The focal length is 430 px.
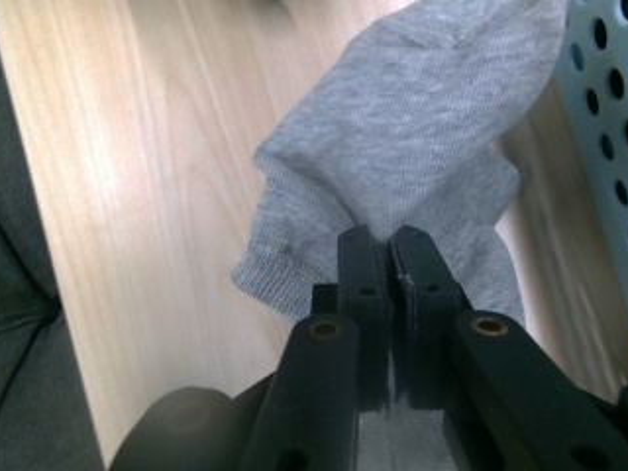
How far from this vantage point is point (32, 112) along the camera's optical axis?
0.189 meters

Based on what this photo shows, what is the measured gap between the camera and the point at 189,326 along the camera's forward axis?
0.175 metres

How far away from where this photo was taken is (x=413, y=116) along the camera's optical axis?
100 mm

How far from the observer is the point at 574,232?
0.148 m

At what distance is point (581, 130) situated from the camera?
0.140m

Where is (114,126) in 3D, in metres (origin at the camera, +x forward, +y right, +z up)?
(0.182, -0.082, 0.045)

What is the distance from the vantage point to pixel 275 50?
0.561ft

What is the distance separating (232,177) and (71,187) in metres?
0.070

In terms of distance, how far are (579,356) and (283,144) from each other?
129 mm

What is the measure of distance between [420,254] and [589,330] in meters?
0.101

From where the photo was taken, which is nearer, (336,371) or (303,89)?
(336,371)

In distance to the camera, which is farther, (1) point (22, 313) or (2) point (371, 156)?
(1) point (22, 313)

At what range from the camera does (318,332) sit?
0.233ft

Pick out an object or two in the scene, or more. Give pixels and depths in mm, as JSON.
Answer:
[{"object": "grey sock", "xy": [418, 128], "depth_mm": 100}]

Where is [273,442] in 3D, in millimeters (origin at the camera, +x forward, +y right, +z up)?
(49, -5, -24)

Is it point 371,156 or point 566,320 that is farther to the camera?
point 566,320

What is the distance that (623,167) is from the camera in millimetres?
120

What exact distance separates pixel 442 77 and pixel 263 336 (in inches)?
4.55
